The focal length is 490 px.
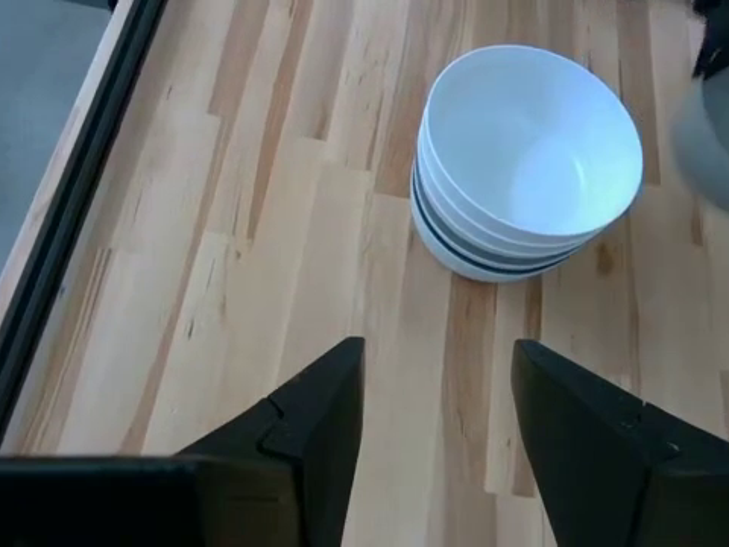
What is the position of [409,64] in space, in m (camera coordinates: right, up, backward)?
(0.049, 0.223, -0.524)

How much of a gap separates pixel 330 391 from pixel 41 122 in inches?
65.94

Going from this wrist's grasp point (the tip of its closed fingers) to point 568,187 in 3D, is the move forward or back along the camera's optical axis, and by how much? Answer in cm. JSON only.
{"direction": "forward", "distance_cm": 25.3}

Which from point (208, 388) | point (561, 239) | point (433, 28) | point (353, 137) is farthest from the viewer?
point (433, 28)

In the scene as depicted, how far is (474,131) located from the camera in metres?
0.356

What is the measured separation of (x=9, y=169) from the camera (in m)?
1.373

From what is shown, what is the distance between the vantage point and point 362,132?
49.0 centimetres

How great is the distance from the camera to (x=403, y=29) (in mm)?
539

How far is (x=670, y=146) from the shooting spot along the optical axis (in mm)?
524

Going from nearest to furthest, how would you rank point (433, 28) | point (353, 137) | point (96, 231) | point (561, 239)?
point (561, 239) → point (96, 231) → point (353, 137) → point (433, 28)

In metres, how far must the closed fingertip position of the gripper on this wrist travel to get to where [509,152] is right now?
0.297

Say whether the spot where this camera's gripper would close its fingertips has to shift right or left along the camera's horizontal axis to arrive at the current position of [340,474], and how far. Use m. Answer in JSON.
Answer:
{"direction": "left", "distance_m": 0.022}

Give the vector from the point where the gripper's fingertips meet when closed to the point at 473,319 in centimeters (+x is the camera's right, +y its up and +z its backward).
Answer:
(8.0, -2.2, -33.0)

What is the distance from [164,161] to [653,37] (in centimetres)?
58.1

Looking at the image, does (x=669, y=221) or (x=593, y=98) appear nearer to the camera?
(x=593, y=98)

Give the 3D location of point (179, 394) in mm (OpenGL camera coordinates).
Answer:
(-144, -95, -397)

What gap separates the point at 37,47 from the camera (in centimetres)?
150.8

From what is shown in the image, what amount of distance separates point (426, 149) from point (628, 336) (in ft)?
0.908

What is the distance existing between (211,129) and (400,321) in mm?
253

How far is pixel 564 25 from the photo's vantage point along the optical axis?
56.7 cm

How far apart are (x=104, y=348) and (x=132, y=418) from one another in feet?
0.199

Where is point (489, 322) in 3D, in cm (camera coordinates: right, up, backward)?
(11.4, -4.5, -43.9)

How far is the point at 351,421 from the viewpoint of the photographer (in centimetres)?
8.7

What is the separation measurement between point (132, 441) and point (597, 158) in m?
0.411

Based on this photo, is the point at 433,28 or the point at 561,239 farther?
the point at 433,28

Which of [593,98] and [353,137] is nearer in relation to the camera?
[593,98]

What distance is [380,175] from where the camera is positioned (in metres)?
0.477
